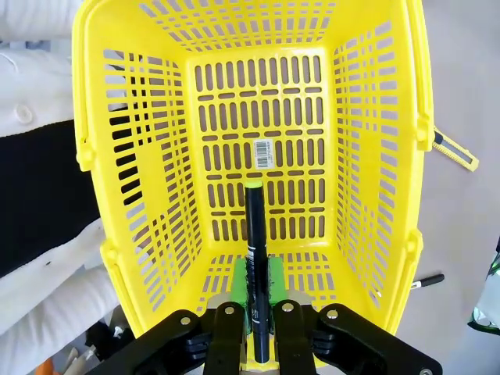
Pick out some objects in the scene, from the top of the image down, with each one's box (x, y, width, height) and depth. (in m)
- yellow plastic basket: [73, 0, 361, 335], 0.332 m
- yellow utility knife: [433, 127, 46, 44], 0.330 m

